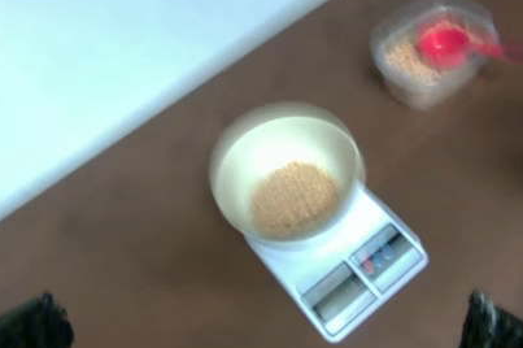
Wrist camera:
1. From the viewpoint of the camera, is the scale seen at (366, 279) to the right or left of the bowl seen at (235, 151)?
(A) left (B) right
B
2. For the scale seen at (366, 279) to reach the bowl seen at (235, 151), which vertical direction in the image does it need to move?
(A) up (B) down
A
3. Please state whether the beans seen at (295, 196) is down or up from the scale seen at (366, 279) in the image frame.
(A) up (B) down
A
4. Does the beans seen at (295, 196) have a width below 20 cm?
(A) Yes (B) No
A
